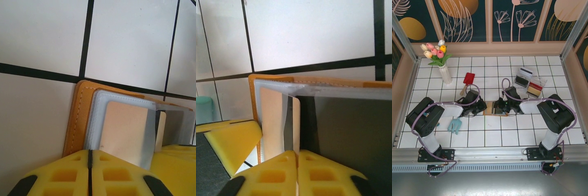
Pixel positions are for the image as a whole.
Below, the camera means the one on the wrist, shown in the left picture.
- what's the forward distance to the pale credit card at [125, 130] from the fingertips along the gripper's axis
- 17 mm.
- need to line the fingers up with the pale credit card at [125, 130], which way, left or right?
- Right.
